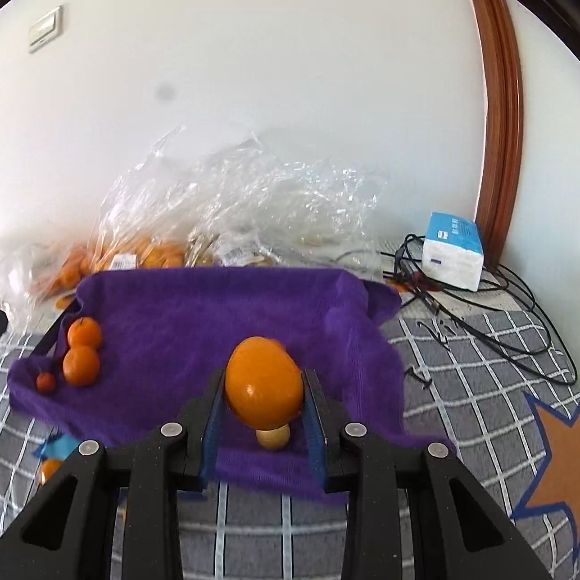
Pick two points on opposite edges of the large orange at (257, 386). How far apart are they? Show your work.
True size: about 3.1 cm
Edge pixels: (231, 408), (292, 360)
Size in pixels = sqrt((292 - 231)^2 + (408 - 360)^2) = 78 px
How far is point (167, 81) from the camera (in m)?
0.30
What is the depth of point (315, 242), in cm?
37.4
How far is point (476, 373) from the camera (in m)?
0.20
